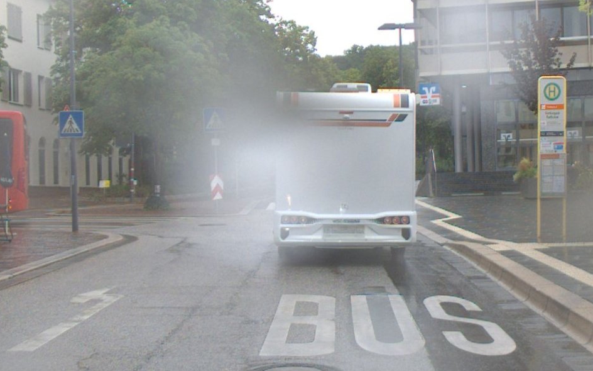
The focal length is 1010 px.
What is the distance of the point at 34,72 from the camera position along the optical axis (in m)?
53.6

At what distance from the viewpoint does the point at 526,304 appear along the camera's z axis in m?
11.7

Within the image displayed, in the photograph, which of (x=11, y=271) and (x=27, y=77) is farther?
(x=27, y=77)

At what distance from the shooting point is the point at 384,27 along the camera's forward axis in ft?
112

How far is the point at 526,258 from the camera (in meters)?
14.8

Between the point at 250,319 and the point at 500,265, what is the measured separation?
5.25 metres

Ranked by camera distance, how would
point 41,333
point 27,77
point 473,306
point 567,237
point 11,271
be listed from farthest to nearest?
point 27,77
point 567,237
point 11,271
point 473,306
point 41,333

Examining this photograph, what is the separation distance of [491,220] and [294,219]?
11.5 m

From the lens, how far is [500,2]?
50355 millimetres

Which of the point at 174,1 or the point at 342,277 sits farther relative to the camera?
the point at 174,1

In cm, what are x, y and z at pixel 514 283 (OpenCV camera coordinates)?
(285, 122, 1311)

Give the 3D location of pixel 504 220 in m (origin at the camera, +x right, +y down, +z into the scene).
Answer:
(5.32, 0.86, 25.61)

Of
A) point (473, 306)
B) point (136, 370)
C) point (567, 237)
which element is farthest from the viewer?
point (567, 237)

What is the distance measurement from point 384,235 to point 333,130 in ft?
5.66

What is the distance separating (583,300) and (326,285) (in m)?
3.90

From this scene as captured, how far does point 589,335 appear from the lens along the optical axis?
9.22 m

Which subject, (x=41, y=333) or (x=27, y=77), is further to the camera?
(x=27, y=77)

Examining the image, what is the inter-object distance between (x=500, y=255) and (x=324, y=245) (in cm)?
274

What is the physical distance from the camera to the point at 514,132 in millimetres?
46253

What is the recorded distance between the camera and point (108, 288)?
13220 millimetres

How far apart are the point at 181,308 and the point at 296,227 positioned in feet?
14.4

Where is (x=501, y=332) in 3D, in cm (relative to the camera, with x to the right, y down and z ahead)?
(196, 135, 960)

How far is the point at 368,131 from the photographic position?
1561 cm
